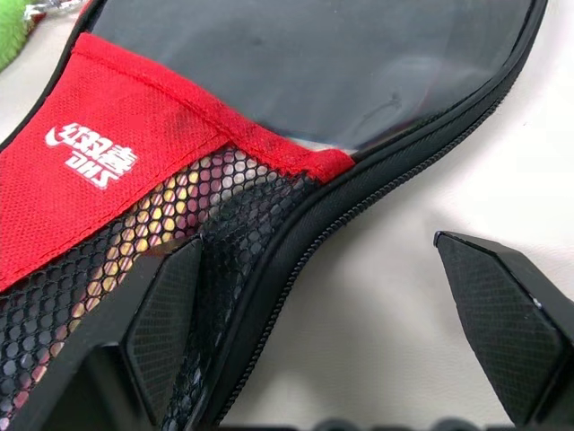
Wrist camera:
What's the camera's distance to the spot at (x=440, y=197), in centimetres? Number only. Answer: 11.9
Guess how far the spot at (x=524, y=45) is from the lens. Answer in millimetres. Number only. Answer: 117
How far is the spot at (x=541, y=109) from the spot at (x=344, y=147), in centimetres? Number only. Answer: 7.7
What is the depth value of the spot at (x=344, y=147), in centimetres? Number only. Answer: 11.0
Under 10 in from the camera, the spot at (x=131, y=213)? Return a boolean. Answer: true
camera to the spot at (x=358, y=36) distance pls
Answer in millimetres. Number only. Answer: 130
